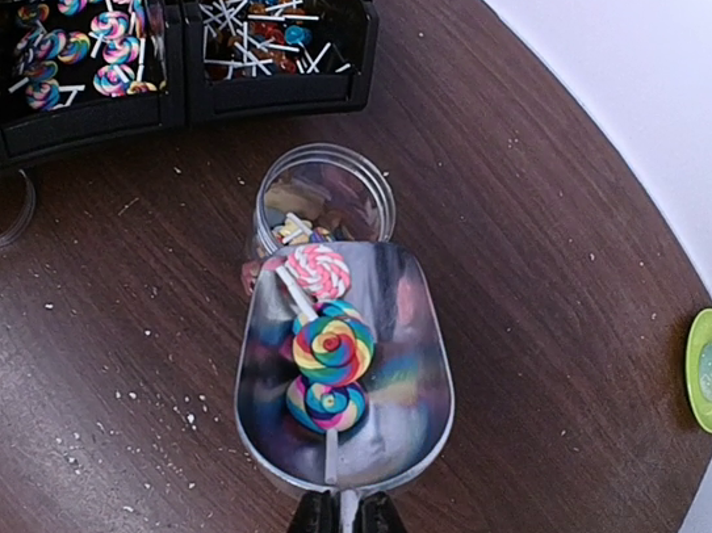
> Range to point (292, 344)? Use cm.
From where the picture was taken, point (292, 344) is about 13.5 cm away.
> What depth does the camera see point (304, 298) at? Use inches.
Point (304, 298) lies at roughly 5.7 in from the camera.
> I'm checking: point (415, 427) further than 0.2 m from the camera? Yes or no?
no
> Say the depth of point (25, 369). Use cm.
From where the picture was taken, point (25, 369) is about 22.8 cm away.
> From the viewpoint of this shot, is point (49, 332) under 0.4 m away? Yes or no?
yes
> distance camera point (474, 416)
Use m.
Point (474, 416) appears at a camera distance of 0.316 m.
